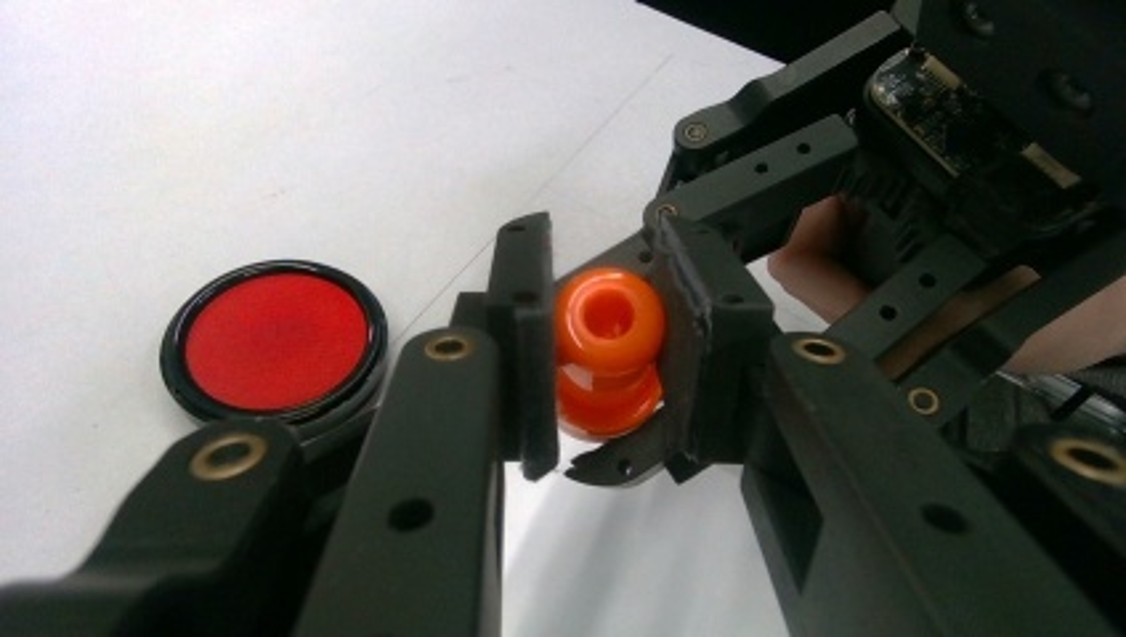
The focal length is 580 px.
Q1. From the camera's viewpoint, on which side of the red disc is the orange spool not located: left or right?
A1. left

Q2. If one arm comes in from the left edge of the photo and another from the right, which arm is nearer to the red disc, right or left?
A2. left

Q3. If they were exactly equal in size, which would fill less of the frame: the orange spool or the red disc?
A3. the red disc

Q4. If the red disc were picked up and set down right beside the orange spool, would it have moved mostly toward the camera or away from the camera?
A4. toward the camera

